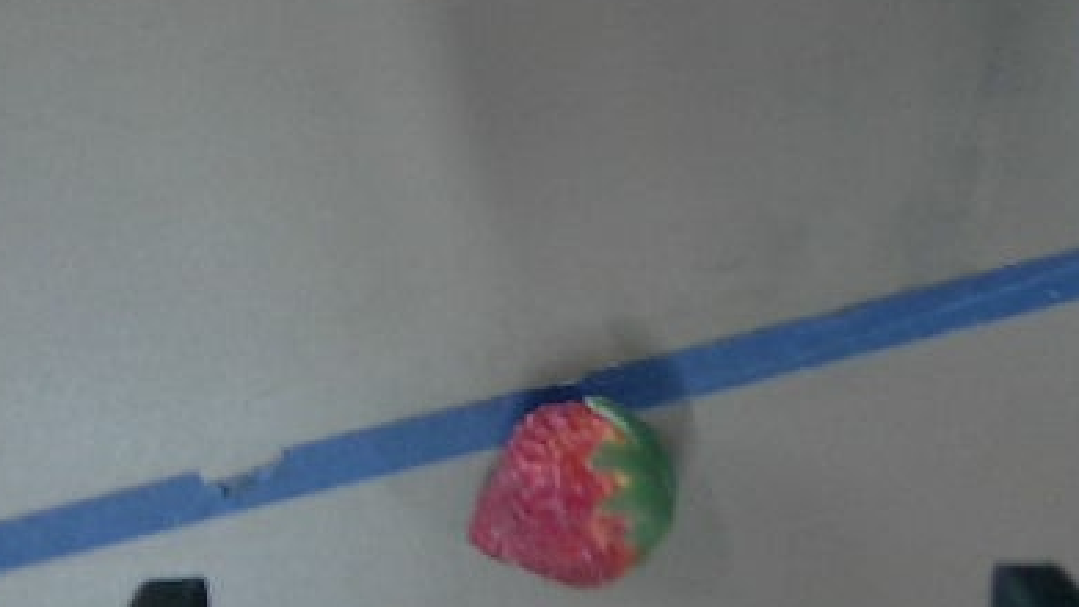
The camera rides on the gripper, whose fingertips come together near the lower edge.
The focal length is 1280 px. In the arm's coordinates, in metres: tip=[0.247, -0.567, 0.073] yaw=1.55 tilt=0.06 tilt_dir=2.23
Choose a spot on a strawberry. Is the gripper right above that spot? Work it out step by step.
Strawberry: pixel (575, 492)
Where the gripper would land: (553, 450)
Offset right in the picture: about 0.003 m
Offset up in the picture: about -0.006 m
Picture right, in the arm's axes = (cos(yaw), sin(yaw)) = (cos(1.55), sin(1.55)) = (0.021, 1.000)
Picture up, in the arm's axes = (-sin(yaw), cos(yaw)) = (-1.000, 0.021)
Move = offset right * picture right + offset up * picture up = 0.003 * (0.021, 1.000) + (-0.006) * (-1.000, 0.021) = (0.006, 0.003) m
Goal = tip + move = (0.247, -0.567) + (0.006, 0.003) = (0.253, -0.564) m
Length of the move = sqrt(0.006^2 + 0.003^2) = 0.007 m
Lined up (within 0.02 m)? 0.007 < 0.02, so yes
